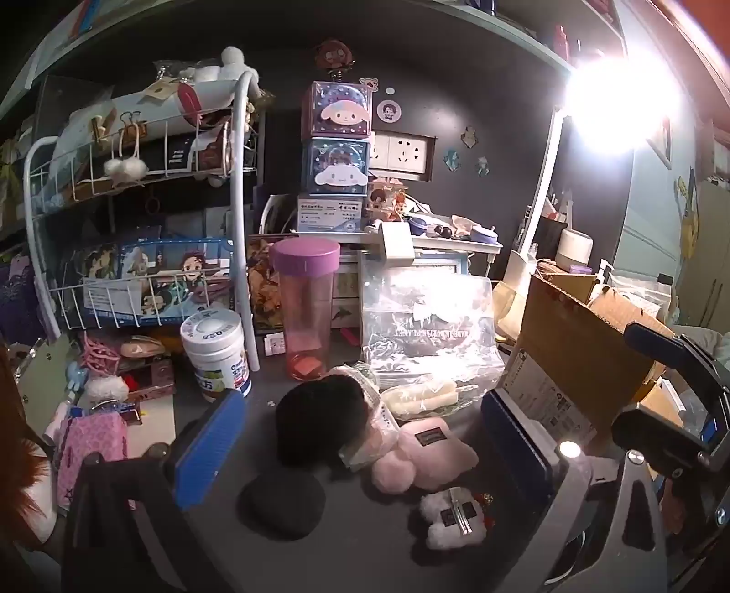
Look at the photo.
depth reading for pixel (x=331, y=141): 33.8 centimetres
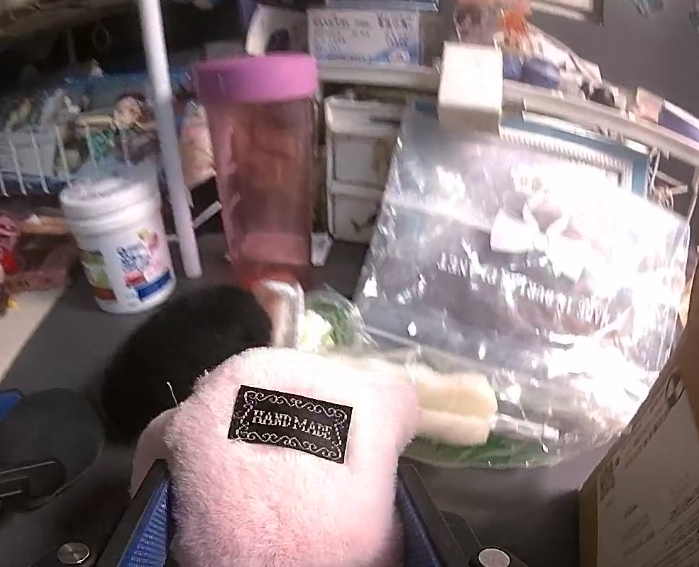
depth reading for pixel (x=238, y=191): 25.5 centimetres
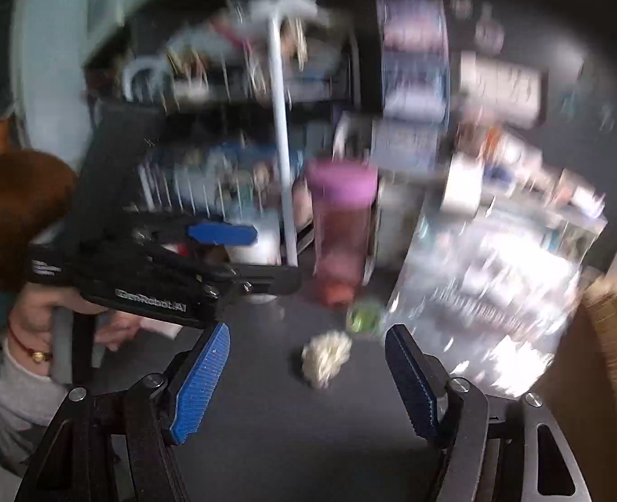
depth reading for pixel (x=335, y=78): 42.1 centimetres
